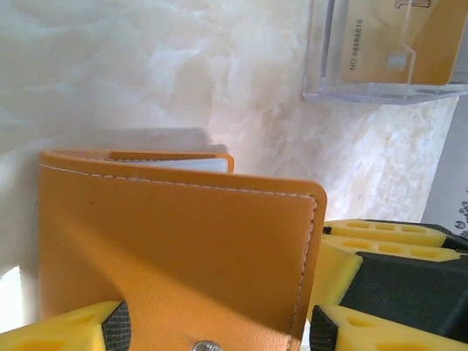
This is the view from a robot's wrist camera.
Estimate how much forward motion is left before the fingertips draw level with the orange-gold credit card. Answer in meters.
0.120 m

teleop check: sideways distance from claw to the orange-gold credit card? Answer in meters.
right by 0.091 m

For the orange-gold credit card, give the up-or-down offset from the gripper's boresight in the wrist image. Answer in meters.
up by 0.073 m

